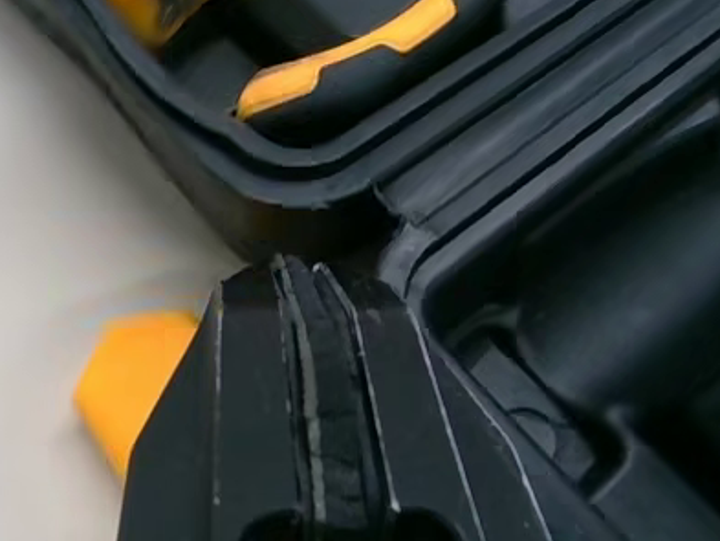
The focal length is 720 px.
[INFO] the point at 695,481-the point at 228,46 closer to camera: The point at 695,481
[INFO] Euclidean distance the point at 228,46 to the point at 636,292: 8.8 centimetres
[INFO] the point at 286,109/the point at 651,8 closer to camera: The point at 286,109
